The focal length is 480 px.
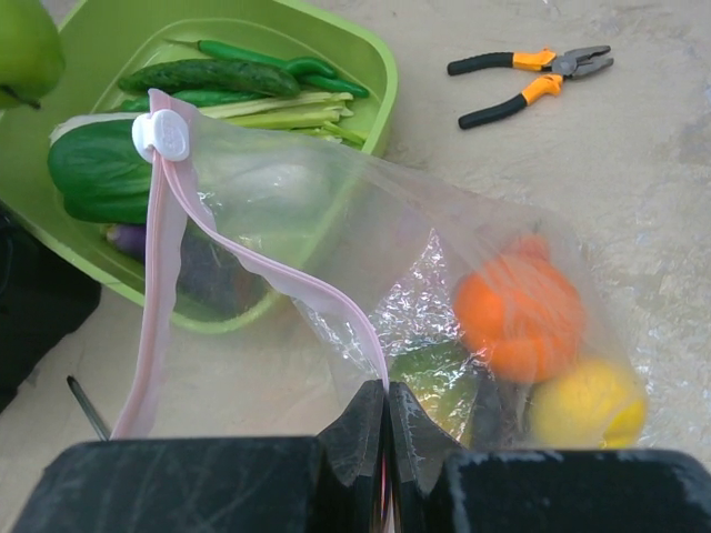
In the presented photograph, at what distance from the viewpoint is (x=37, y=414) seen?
474 millimetres

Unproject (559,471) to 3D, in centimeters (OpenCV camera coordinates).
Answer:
(1.4, 1.4, 3.1)

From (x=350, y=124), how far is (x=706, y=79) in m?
0.31

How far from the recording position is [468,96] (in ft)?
1.44

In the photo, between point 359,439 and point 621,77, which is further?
point 621,77

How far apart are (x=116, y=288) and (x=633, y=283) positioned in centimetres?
40.2

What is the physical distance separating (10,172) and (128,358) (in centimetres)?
20.7

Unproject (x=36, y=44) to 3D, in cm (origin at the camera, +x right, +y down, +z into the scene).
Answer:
(-15.5, -10.8, 24.7)

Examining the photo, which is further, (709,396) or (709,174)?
(709,174)

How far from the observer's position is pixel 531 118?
416mm

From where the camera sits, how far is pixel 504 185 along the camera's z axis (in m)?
0.41

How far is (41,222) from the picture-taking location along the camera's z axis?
43.7cm

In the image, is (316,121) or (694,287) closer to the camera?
(694,287)

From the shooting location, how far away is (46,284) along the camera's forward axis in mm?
421

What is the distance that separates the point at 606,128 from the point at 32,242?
1.592 feet

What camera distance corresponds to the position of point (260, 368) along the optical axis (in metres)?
0.42

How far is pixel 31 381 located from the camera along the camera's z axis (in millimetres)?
486
